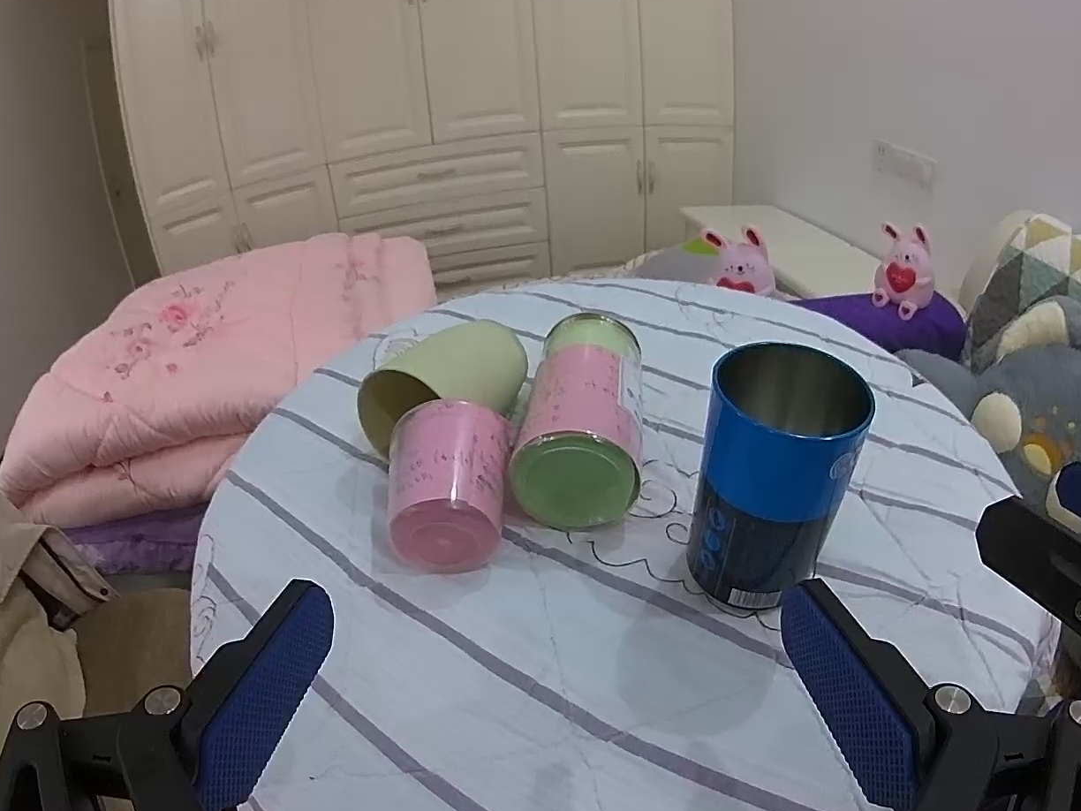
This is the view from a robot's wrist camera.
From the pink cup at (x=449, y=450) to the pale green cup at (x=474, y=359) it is 8.5 cm.
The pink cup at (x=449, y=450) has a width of 5.6 cm.
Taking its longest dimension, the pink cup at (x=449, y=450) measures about 8.9 cm.
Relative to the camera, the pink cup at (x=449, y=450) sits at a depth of 26.1 cm.
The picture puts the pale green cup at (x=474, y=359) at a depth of 32.7 cm.
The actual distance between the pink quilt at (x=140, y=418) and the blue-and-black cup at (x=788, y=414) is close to 93.4 cm.
